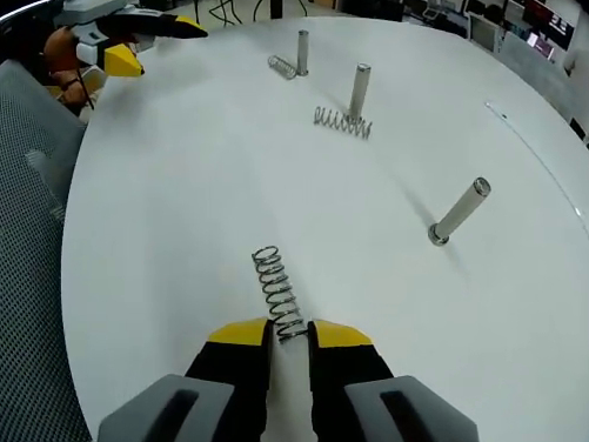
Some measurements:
The distance between the camera and the coil located at x=278, y=289 comes out to 13cm.
The distance between the camera and pixel x=468, y=266 comes out to 14cm.
The distance between the camera and pixel x=185, y=159 comes out to 19cm.
The distance between the camera and pixel x=382, y=228 comes out to 16cm.
The distance between the camera and pixel x=266, y=102 comes out to 23cm.
The distance between the camera and pixel x=373, y=111 comes out to 23cm.
With pixel x=122, y=280 set to zero depth, pixel x=105, y=219 sits at 2cm.
